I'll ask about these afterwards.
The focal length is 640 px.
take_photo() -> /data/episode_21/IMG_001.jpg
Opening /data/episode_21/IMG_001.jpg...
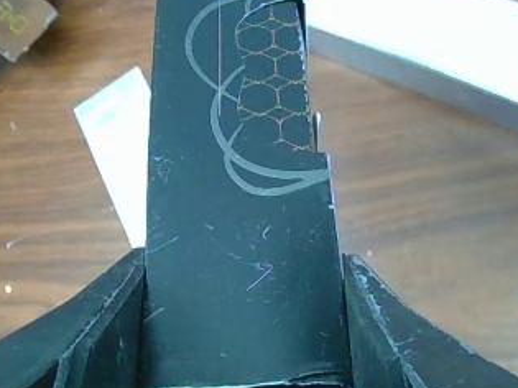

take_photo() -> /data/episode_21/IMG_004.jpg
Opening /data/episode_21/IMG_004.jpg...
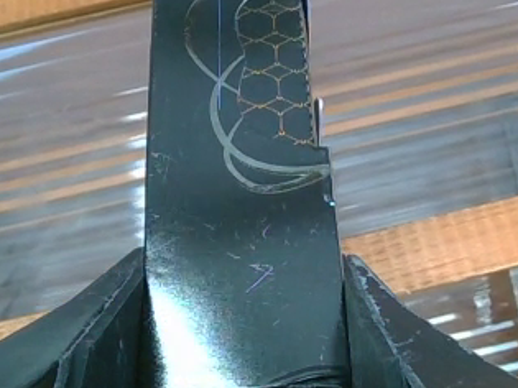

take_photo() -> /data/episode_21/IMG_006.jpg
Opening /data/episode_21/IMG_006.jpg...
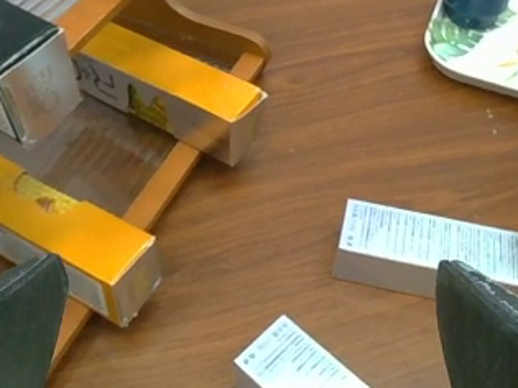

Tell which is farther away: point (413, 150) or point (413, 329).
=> point (413, 150)
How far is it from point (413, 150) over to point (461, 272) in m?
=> 0.418
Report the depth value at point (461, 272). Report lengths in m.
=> 0.129
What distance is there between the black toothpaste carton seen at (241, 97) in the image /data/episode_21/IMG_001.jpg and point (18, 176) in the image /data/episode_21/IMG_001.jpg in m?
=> 0.286
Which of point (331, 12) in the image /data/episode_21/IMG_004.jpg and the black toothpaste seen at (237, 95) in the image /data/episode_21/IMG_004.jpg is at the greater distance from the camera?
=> point (331, 12) in the image /data/episode_21/IMG_004.jpg
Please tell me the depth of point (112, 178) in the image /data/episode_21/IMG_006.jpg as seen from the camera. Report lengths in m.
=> 0.486
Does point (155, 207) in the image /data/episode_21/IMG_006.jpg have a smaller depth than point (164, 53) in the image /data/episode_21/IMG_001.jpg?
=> No
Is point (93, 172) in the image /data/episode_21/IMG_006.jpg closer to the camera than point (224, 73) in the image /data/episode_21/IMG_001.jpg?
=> No
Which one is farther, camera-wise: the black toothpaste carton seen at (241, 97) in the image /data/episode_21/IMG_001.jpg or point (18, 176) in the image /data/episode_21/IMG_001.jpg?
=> point (18, 176) in the image /data/episode_21/IMG_001.jpg
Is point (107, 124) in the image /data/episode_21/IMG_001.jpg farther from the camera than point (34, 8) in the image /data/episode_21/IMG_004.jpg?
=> Yes
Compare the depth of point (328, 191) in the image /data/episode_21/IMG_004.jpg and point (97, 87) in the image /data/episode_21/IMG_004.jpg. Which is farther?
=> point (97, 87) in the image /data/episode_21/IMG_004.jpg
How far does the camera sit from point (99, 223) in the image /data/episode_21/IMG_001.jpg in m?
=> 0.368
